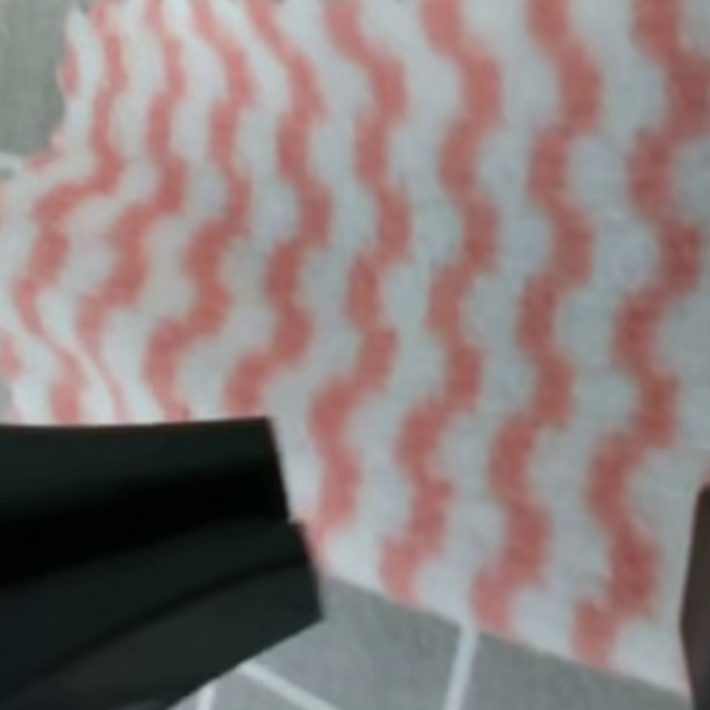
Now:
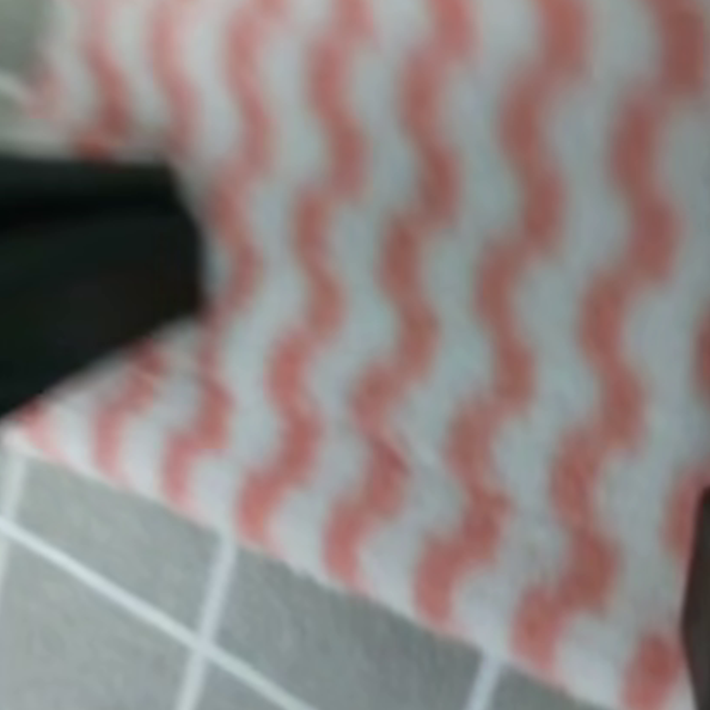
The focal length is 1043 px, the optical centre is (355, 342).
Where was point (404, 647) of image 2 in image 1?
[393, 633]
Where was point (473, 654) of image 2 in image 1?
[454, 631]
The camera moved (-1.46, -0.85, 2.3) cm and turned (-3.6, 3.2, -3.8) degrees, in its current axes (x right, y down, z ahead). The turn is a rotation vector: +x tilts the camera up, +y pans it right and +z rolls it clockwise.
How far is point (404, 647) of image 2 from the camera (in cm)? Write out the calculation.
Same point in image 1: (393, 633)
Lens distortion: small
Corrected for the turn = (393, 633) rotated by (3.6, -3.2, 3.8) degrees = (318, 563)
Disparity in x = 318 − 404 = -86 px
Pixels from centre = 318 − 355 = -37 px
Depth = (focal length × move right − pixels from centre × move ahead) / disparity = (1043 × (-1.46) − (-37) × 2.3) / (-86) = (-1522.78 − (-85.1)) / (-86) = -1437.68 / (-86) = 16.7 cm
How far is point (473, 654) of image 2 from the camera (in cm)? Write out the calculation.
Same point in image 1: (454, 631)
Lens distortion: small
Corrected for the turn = (454, 631) rotated by (3.6, -3.2, 3.8) degrees = (378, 565)
Disparity in x = 378 − 473 = -95 px
Pixels from centre = 378 − 355 = 23 px
Depth = (focal length × move right − pixels from centre × move ahead) / disparity = (1043 × (-1.46) − 23 × 2.3) / (-95) = (-1522.78 − 52.9) / (-95) = -1575.68 / (-95) = 16.6 cm
